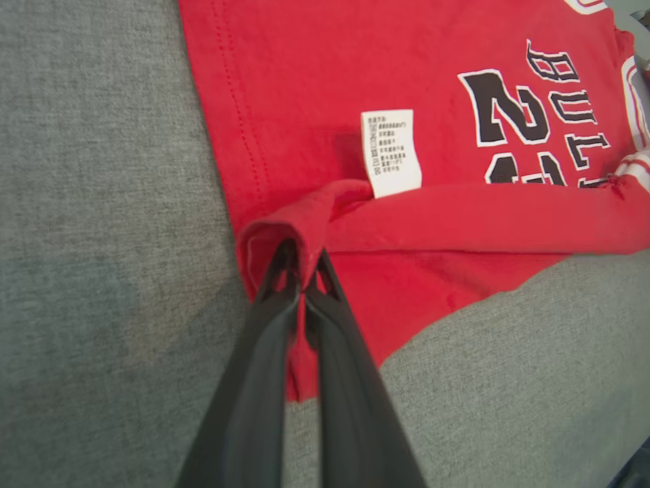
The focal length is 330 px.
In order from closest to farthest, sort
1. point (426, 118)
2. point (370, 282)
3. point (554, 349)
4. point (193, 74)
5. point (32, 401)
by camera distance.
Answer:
point (32, 401) < point (193, 74) < point (370, 282) < point (426, 118) < point (554, 349)

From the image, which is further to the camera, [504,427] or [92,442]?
[504,427]

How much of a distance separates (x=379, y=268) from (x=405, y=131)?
2.23 inches

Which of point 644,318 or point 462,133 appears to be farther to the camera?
point 644,318

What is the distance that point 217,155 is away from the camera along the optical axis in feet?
0.356

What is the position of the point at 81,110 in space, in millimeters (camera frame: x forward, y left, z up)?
(90, 74, 40)

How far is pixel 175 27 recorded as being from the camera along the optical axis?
0.107 meters

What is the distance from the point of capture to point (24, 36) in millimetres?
84

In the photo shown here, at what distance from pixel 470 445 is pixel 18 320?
0.621 feet

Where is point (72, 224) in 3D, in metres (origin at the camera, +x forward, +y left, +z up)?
(0.087, 0.073, 0.006)

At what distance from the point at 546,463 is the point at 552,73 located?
249 millimetres

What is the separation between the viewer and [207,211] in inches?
4.22

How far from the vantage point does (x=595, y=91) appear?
0.269 m

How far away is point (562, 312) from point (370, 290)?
5.68 inches

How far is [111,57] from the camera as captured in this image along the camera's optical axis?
0.096m

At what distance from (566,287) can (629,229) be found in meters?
0.081

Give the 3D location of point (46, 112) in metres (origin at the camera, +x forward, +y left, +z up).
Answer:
(0.086, 0.081, 0.038)

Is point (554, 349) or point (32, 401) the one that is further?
point (554, 349)

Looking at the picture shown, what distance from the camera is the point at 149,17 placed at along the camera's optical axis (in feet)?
0.339

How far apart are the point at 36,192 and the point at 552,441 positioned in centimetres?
27.8

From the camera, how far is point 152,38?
103mm

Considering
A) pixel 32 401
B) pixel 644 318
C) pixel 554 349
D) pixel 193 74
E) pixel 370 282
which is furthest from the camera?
pixel 644 318

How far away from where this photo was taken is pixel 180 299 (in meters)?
0.101
